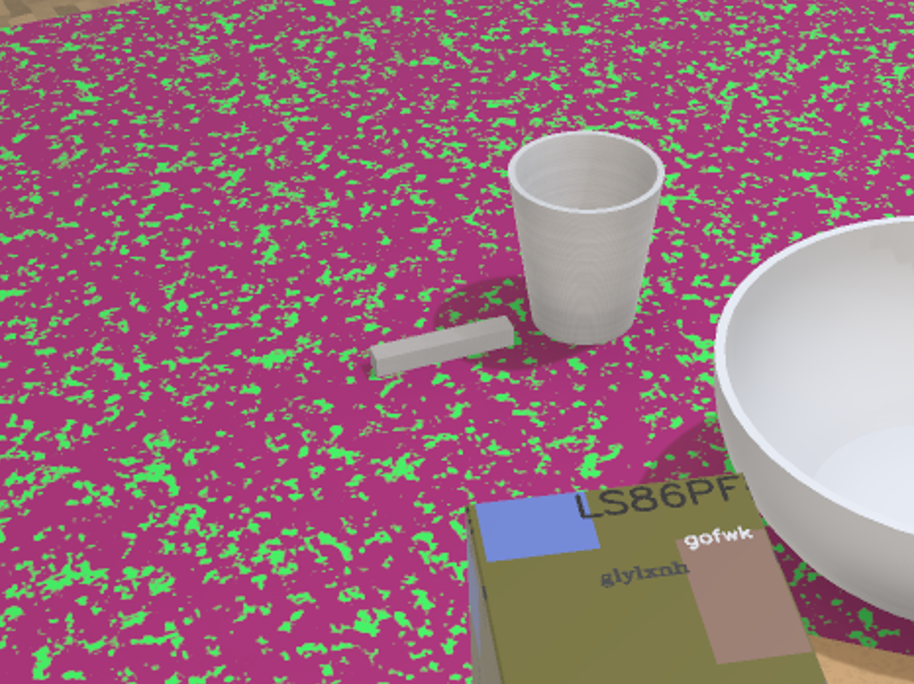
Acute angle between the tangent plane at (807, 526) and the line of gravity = 11°
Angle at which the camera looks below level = 37°
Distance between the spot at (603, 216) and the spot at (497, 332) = 8.1 centimeters
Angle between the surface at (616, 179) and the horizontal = 82°
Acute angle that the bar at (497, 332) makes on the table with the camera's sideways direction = 19°
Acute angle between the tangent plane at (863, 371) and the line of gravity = 40°
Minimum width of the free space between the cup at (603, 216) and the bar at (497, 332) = 1.3 centimeters
